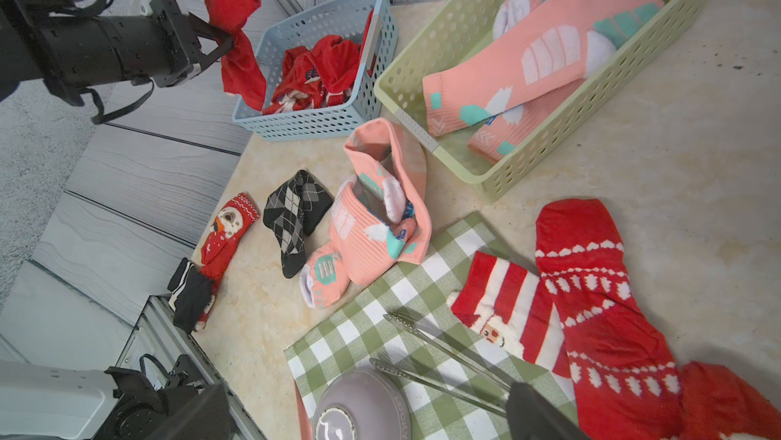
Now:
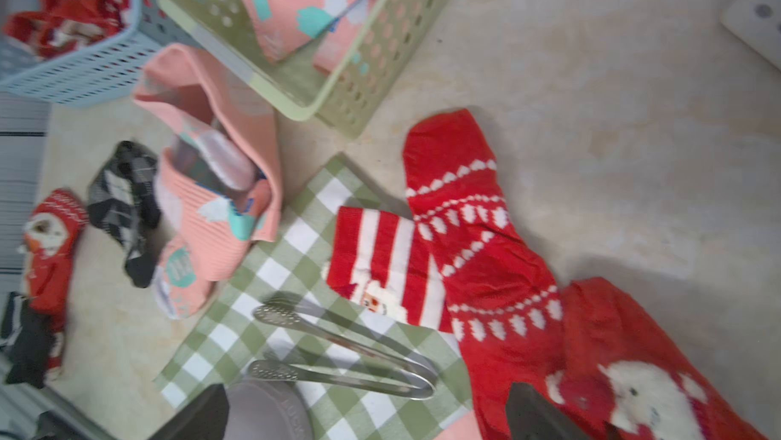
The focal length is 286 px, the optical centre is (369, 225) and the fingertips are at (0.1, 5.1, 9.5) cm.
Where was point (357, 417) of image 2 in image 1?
[457, 431]
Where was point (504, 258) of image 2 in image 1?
[623, 326]
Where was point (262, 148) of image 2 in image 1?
[421, 195]
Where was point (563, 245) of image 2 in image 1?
[684, 330]
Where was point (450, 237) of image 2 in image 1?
[573, 296]
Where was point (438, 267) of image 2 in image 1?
[560, 318]
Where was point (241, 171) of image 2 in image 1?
[399, 209]
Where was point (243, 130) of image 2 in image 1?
[412, 181]
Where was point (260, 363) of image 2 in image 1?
[375, 361]
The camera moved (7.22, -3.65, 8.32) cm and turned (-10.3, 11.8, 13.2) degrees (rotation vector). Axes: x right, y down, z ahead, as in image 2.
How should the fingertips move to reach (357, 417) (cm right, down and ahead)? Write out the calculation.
Match in image 1: (457, 431)
Lens distortion: small
With the camera's turn undone = (457, 431) rotated by (10.3, -11.8, -13.2) degrees = (423, 339)
Parallax in y = 339 - 417 = -78 px
Pixels from centre = 339 - 225 = 114 px
Depth = (focal length · move down - pixels from centre · move ahead) / parallax = (286 · (-3.65) - 114 · 8.32) / (-78) = (-1043.9 - 948.48) / (-78) = -1992.38 / (-78) = 25.5 cm
Right of the camera ≈ -1.1 cm
Down from the camera ≈ 15.8 cm
Offset = (right, down, depth) - fingertips = (-1.1, 15.8, 25.5) - (0.1, 5.1, 9.5) = (-1.2, 10.7, 16.0) cm
Is that point where the fingertips would close? no
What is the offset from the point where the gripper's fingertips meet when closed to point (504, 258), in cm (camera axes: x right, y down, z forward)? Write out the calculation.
Match in image 1: (623, 326)
Lens distortion: small, but non-square pixels can throw off triangulation
Depth ≈ 20.9 cm
Right of the camera ≈ 9.9 cm
Down from the camera ≈ 2.2 cm
Offset = (right, down, depth) - fingertips = (9.9, 2.2, 20.9) - (0.1, 5.1, 9.5) = (9.8, -2.9, 11.4) cm
Is that point where the fingertips would close? no
